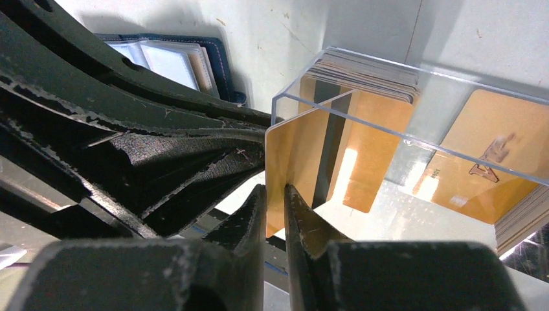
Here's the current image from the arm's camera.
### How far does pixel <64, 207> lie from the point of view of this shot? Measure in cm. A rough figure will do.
Around 9cm.

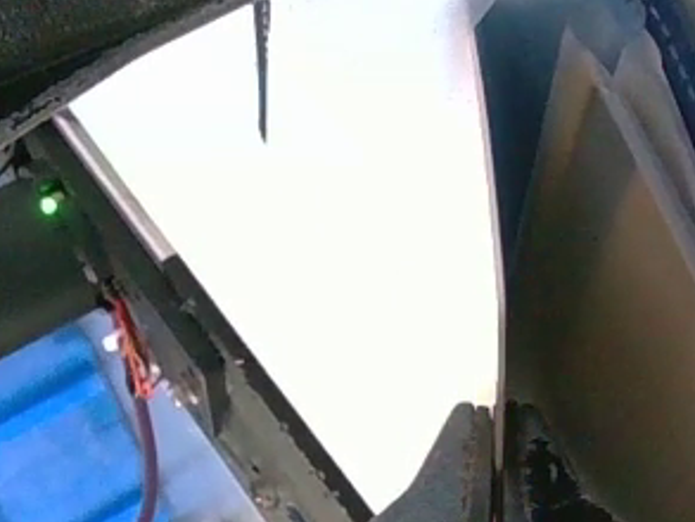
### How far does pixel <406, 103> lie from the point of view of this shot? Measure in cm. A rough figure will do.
Around 17cm.

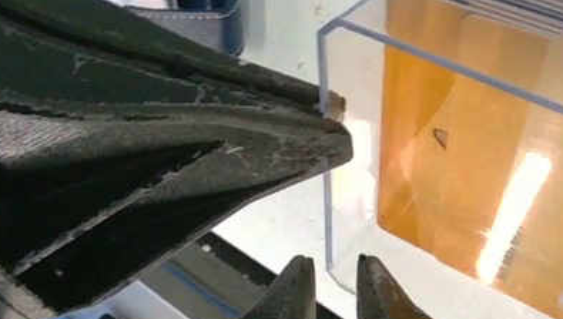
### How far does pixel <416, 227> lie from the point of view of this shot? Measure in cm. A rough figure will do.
Around 19cm.

